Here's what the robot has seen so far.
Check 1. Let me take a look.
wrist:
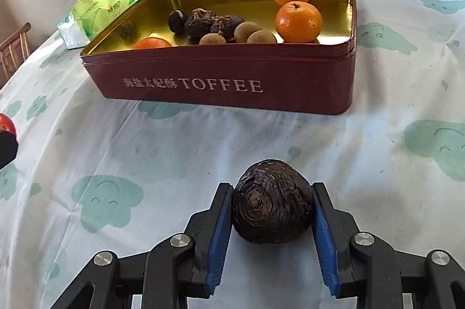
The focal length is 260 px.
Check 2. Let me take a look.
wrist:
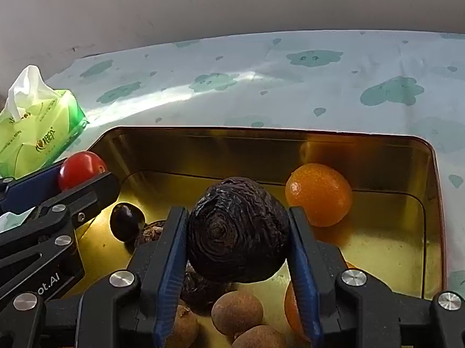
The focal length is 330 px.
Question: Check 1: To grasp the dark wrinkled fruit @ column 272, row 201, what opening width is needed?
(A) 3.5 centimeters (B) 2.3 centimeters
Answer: (A) 3.5 centimeters

